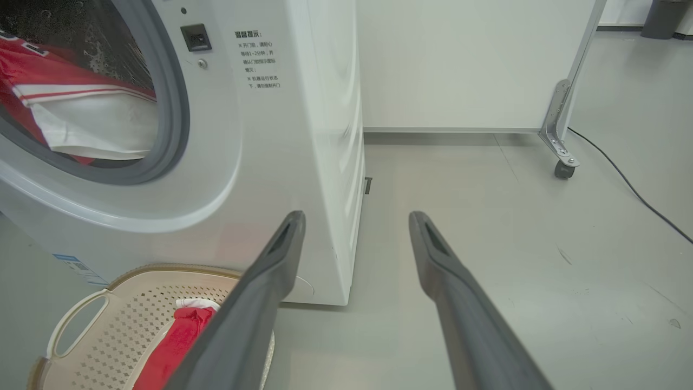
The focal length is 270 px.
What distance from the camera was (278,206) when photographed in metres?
0.34

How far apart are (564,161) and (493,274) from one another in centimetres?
45.5

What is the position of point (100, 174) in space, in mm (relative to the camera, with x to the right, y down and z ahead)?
(-339, -57, 353)

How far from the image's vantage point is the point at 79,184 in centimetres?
37.3

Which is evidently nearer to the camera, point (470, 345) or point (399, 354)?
point (470, 345)

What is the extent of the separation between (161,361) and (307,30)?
48.4 centimetres

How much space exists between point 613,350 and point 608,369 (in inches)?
1.50

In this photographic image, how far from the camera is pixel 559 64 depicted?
27.42 inches

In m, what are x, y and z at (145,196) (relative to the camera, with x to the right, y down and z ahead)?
(-0.289, -0.028, 0.375)

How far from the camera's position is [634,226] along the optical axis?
606mm

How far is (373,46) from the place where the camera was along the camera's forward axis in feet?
2.42

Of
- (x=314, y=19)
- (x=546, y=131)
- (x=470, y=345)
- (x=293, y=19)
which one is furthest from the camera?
(x=546, y=131)

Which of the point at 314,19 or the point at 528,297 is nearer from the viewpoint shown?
the point at 314,19

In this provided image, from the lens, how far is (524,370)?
2.12 inches

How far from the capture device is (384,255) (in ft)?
2.04

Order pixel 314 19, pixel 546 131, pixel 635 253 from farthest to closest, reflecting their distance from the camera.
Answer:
pixel 546 131 → pixel 635 253 → pixel 314 19

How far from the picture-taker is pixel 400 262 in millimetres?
605

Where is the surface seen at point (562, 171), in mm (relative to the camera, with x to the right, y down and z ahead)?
(626, -130, 746)

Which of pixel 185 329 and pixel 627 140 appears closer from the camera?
pixel 185 329

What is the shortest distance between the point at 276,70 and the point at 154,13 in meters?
0.12

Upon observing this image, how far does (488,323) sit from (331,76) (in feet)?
1.15

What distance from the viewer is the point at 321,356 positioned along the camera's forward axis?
468mm

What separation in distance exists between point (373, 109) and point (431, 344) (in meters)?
0.71
